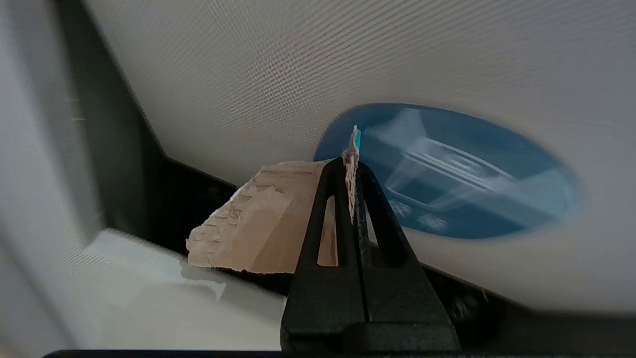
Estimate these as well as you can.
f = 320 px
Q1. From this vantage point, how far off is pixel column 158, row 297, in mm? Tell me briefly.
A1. Looking through the camera, pixel column 158, row 297 is about 192 millimeters away.

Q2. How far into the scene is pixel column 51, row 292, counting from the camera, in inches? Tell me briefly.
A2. From where the picture was taken, pixel column 51, row 292 is about 7.9 inches away.

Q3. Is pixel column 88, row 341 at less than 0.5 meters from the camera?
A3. yep

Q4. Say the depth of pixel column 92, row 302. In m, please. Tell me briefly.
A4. The distance between the lens and pixel column 92, row 302 is 0.204 meters.

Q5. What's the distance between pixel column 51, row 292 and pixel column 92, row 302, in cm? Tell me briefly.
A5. The real-world distance between pixel column 51, row 292 and pixel column 92, row 302 is approximately 2.4 centimeters.

